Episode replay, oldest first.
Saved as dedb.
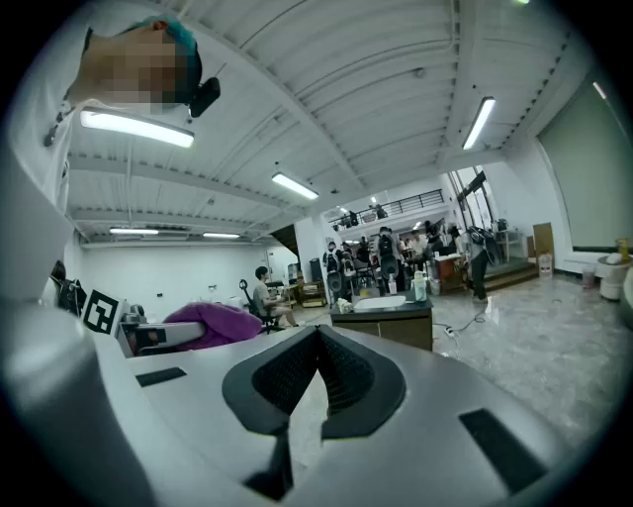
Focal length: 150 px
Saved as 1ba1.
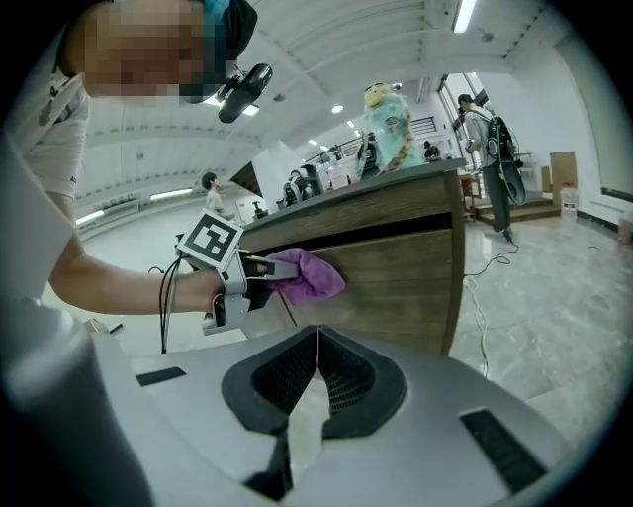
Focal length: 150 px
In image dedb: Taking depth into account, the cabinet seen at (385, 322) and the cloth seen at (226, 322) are 1.09m apart.
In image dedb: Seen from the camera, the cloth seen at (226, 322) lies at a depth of 0.20m.
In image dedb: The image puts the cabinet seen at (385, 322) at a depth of 1.00m.
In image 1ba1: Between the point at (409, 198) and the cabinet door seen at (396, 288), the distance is 0.14m.
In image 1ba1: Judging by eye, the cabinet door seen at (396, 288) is 0.23m from the camera.
